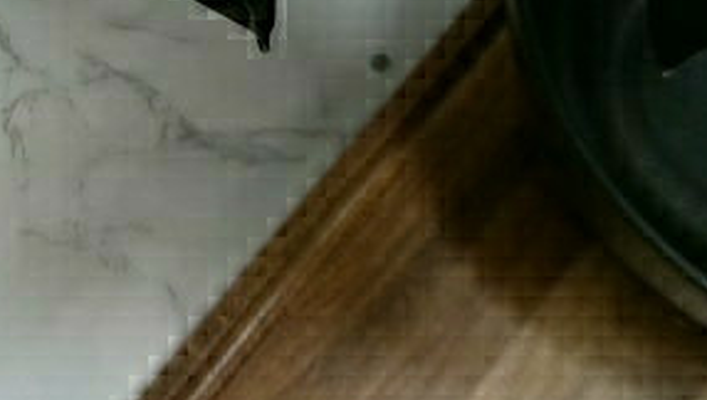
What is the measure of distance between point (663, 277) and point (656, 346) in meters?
0.060

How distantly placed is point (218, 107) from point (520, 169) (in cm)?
9.2

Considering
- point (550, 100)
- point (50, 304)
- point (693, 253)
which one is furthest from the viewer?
point (50, 304)

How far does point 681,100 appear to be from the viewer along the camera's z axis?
0.211 meters

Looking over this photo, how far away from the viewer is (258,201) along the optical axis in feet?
0.734

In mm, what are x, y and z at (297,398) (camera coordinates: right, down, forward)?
(-14, 51, 196)

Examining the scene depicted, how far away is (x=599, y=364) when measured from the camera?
0.196 meters

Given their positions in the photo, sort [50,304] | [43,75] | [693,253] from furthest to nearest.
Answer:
[43,75], [50,304], [693,253]

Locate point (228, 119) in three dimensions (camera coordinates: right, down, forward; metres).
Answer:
(-0.038, -0.025, 0.231)

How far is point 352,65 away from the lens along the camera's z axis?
235 mm

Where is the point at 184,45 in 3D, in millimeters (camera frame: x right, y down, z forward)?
(-54, -49, 239)

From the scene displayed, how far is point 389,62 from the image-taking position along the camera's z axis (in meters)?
0.235

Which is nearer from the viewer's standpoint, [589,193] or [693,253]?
[589,193]

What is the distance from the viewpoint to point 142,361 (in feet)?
0.694

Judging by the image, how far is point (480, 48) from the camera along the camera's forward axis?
221mm

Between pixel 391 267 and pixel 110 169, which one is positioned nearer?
pixel 391 267

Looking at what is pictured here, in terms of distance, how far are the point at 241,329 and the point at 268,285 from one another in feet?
0.045

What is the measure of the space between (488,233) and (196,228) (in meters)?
0.084

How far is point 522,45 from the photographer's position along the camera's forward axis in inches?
5.94

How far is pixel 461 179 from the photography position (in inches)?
8.28

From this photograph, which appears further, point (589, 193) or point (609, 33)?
point (609, 33)

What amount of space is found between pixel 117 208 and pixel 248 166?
0.041 meters

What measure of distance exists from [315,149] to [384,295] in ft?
0.168
